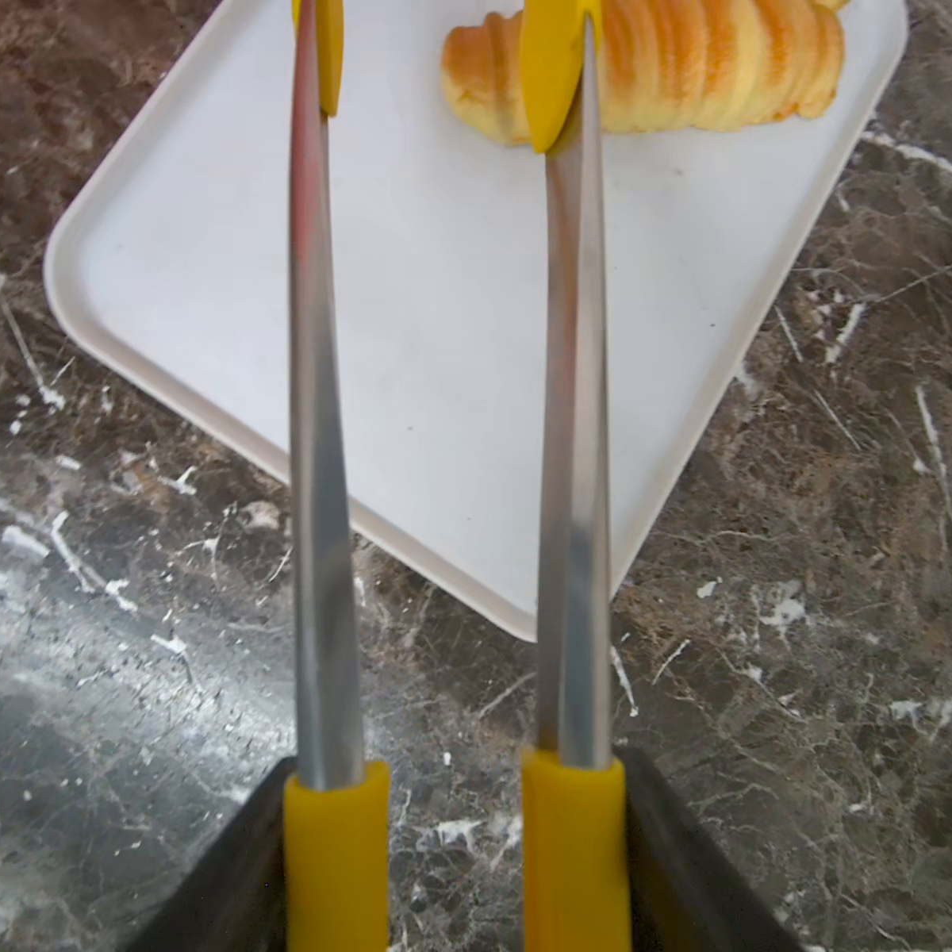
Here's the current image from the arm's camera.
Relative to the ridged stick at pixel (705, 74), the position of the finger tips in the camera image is lower.
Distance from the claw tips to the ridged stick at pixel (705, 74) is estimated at 0.293 meters.
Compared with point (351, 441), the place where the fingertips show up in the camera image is lower.
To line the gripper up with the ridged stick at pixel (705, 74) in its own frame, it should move 0.112 meters to the right and 0.132 meters up.
